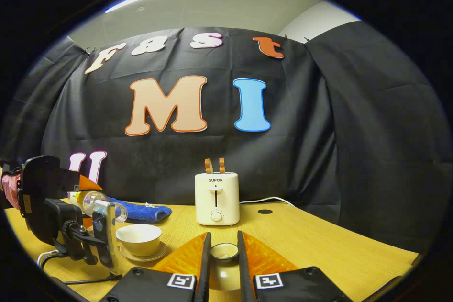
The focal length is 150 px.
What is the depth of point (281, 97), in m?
0.698
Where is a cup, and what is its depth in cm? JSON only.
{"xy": [138, 237], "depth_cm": 23.6}
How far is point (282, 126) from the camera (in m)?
0.675
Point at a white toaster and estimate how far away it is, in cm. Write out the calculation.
Pixel: (216, 185)
Edge pixels: (195, 199), (239, 198)
Apparent size = sqrt((239 - 195)**2 + (199 - 198)**2) = 44 px
Actual size ~ 12.8 cm
Distance = focal length * actual size / apparent size = 150 * 12.8 / 44 = 43.6 cm
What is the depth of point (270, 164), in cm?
67.9
